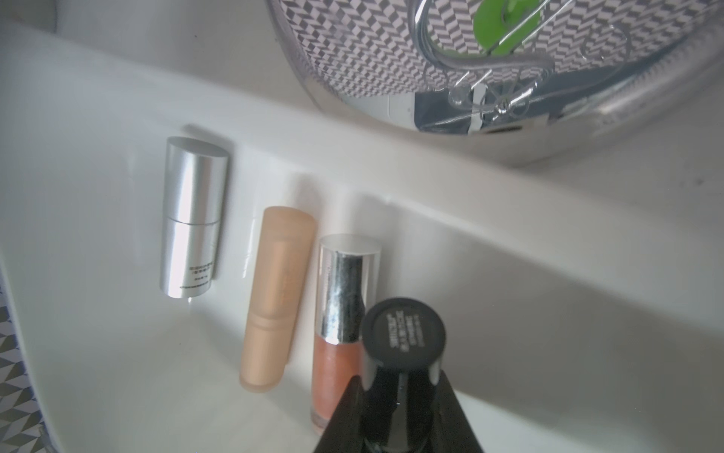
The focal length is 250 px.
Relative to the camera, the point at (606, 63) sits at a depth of 0.063 metres.
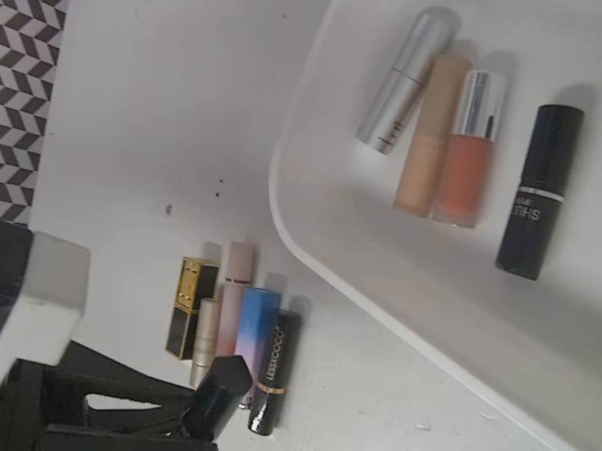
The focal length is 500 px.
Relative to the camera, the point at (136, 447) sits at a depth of 0.212 metres.
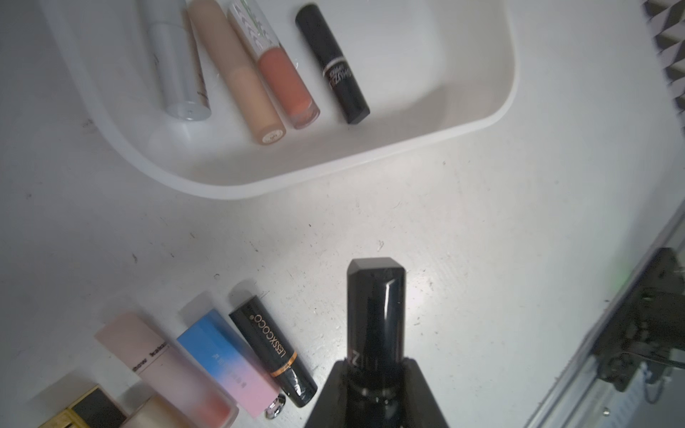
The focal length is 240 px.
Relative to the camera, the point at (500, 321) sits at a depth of 0.251 metres.
